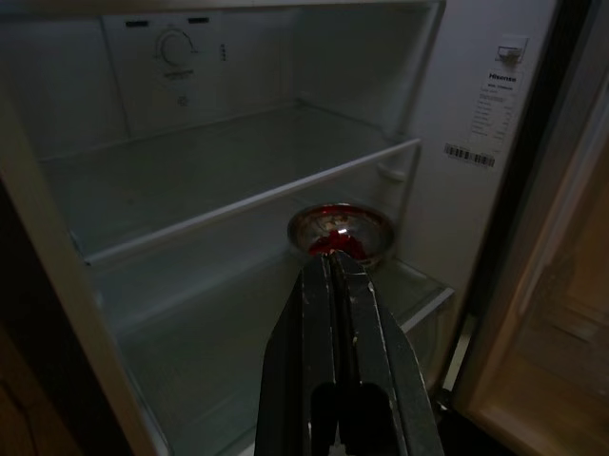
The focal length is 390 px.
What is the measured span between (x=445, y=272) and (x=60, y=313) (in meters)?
0.512

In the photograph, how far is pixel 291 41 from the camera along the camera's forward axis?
634 mm

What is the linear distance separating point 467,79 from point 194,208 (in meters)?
0.354

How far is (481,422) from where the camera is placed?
60.9 centimetres

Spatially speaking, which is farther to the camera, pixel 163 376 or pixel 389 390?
pixel 163 376

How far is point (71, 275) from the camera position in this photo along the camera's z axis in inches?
7.34

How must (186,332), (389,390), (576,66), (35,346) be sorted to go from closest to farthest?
(389,390) < (35,346) < (576,66) < (186,332)

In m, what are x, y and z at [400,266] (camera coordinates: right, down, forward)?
(0.146, 0.069, 0.623)

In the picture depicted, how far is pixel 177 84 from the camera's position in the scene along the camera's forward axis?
21.69 inches

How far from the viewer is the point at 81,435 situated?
0.226 m

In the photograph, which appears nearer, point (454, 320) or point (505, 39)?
point (505, 39)

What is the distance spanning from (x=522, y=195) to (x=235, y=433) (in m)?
0.429

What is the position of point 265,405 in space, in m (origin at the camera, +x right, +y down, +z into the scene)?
(-0.008, 0.033, 0.069)

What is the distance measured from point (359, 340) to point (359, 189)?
57.2cm

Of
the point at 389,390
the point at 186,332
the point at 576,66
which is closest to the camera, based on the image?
the point at 389,390

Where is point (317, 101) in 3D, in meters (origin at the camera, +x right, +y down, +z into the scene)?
(0.012, -0.203, 0.637)

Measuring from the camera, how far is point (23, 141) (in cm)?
15.8

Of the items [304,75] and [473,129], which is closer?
[473,129]

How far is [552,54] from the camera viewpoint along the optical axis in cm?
40.2

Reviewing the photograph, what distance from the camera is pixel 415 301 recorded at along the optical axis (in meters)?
0.579

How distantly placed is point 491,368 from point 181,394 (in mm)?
428

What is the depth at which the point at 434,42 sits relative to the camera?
477mm

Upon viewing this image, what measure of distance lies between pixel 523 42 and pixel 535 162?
0.133 m
